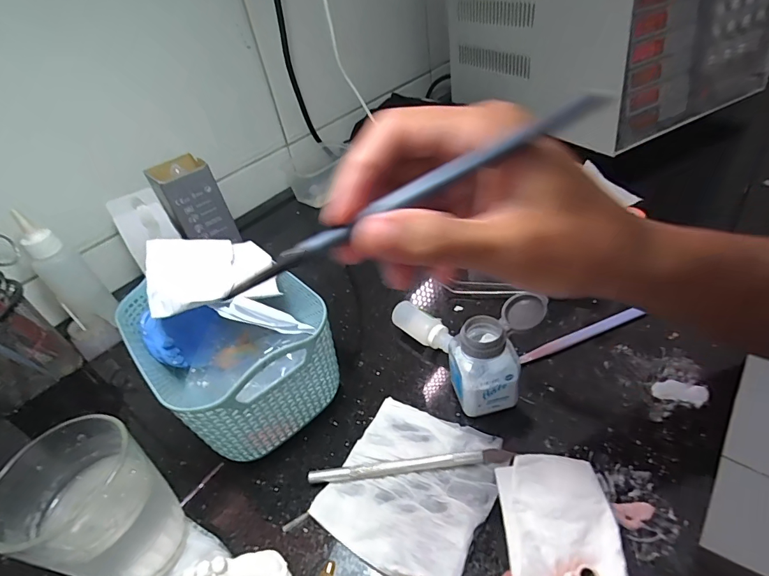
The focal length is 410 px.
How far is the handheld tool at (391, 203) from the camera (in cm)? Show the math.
Opposite edges: (221, 298), (609, 95)
True size across the line of sight ~ 17.0 cm
Apparent size = sqrt((609 - 221)**2 + (298 - 95)**2) = 438 px
Depth = focal length * true size / apparent size = 410 * 17.0 / 438 = 15.9 cm
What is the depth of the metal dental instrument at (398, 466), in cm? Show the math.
Opposite edges: (307, 479), (514, 454)
True size across the line of sight ~ 13.8 cm
Apparent size = sqrt((514 - 307)**2 + (479 - 454)**2) = 209 px
Depth = focal length * true size / apparent size = 410 * 13.8 / 209 = 27.1 cm
